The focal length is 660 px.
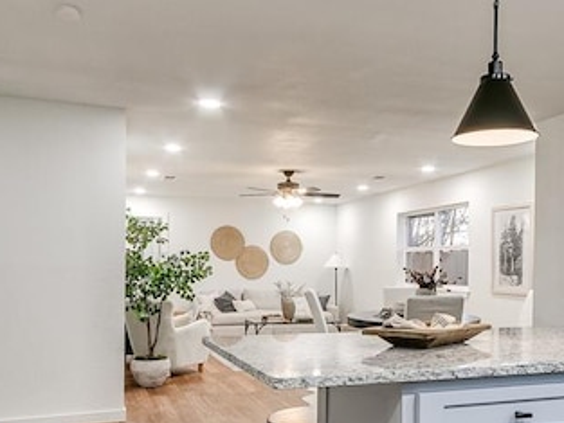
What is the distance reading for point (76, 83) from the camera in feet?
14.7

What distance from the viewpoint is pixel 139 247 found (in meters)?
7.02

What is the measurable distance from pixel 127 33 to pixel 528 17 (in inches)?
77.7

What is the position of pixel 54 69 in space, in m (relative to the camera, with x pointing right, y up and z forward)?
(-1.32, 0.82, 4.19)

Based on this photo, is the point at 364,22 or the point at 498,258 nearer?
the point at 364,22

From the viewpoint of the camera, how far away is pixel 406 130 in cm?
572

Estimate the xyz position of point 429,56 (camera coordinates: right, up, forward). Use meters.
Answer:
(0.83, 0.86, 3.75)

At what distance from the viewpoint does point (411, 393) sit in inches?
64.4

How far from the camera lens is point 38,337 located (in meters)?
4.78

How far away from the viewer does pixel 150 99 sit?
15.8ft

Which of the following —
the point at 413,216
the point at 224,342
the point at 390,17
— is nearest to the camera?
the point at 224,342

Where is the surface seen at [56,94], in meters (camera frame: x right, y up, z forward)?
(-1.50, 0.76, 4.77)

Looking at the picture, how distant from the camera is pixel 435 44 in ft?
11.6

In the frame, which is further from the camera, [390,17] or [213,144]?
[213,144]

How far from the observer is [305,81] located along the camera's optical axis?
4304 millimetres

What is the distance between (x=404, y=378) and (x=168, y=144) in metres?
5.25

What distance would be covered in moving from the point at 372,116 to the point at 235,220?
6555mm

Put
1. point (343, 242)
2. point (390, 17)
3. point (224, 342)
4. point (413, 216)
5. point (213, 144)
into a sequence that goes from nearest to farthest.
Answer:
point (224, 342) → point (390, 17) → point (213, 144) → point (413, 216) → point (343, 242)

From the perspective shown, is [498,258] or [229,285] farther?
[229,285]

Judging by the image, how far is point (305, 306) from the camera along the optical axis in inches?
408

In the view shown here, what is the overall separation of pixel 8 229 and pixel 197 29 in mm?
2241

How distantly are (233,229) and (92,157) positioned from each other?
6.50m

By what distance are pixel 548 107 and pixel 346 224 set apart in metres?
7.17
